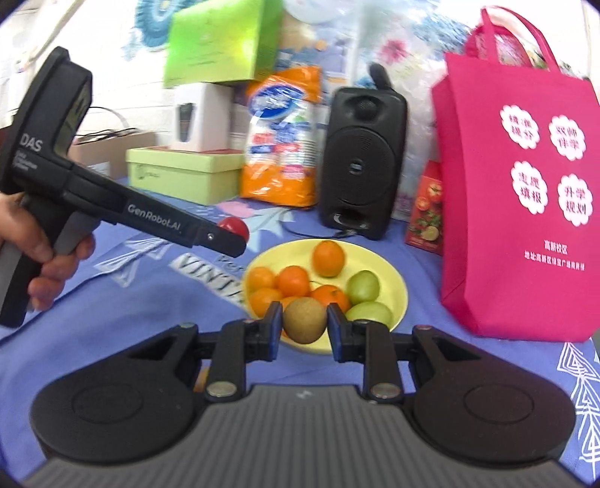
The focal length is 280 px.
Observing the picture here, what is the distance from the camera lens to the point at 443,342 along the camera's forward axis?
7.8 centimetres

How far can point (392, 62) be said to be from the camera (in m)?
0.412

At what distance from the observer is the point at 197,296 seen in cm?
28.2

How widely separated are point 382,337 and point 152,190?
0.603m

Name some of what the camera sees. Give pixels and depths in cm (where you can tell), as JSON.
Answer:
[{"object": "red apple", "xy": [234, 227]}, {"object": "brown kiwi", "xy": [305, 320], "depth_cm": 12.0}]

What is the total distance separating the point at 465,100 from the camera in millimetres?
298

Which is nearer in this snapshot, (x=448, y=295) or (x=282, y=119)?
(x=448, y=295)

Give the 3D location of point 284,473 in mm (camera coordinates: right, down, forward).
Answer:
(-3, 38, 34)

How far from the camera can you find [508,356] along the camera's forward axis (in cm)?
22.1

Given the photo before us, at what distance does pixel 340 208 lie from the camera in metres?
0.437

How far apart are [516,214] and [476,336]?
0.151 meters

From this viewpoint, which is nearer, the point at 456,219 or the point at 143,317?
the point at 143,317

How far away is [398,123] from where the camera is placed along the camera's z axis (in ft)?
1.149

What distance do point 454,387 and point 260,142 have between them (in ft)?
1.647

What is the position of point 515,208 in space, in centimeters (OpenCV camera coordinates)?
(25.3, -4.1, 26.2)

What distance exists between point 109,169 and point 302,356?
0.695m

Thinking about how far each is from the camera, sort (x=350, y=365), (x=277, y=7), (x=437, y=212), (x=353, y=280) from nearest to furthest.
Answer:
(x=350, y=365) → (x=353, y=280) → (x=437, y=212) → (x=277, y=7)

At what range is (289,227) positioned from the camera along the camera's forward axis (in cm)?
43.7
